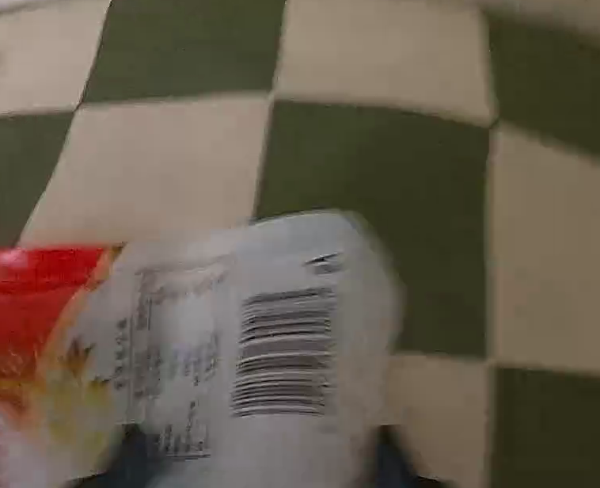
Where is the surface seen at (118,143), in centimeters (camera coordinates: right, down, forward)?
(-7.0, -4.1, 17.8)

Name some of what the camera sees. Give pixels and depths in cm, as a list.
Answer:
- red-and-white food wrapper (72, 398): 12.8 cm
- green-and-cream checked tablecloth (563, 265): 16.5 cm

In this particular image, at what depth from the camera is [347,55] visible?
20.4 cm

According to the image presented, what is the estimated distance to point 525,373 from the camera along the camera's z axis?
0.147 metres

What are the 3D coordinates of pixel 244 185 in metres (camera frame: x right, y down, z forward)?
(-0.019, -0.021, 0.170)

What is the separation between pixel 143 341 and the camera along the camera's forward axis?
0.135 m

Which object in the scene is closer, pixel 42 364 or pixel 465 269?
pixel 42 364

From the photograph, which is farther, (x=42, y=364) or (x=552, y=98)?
(x=552, y=98)

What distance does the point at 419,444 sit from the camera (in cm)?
13.6

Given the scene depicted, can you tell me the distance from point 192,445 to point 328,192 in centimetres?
9.6

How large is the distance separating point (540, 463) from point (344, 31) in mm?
194

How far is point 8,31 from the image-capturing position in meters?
0.212

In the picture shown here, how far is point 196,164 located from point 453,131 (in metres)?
0.102

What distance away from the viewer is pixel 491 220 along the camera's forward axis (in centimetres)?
17.1

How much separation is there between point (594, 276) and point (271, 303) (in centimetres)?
12.5

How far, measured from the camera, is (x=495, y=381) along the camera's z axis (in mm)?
145

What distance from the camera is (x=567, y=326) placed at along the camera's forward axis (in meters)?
0.155
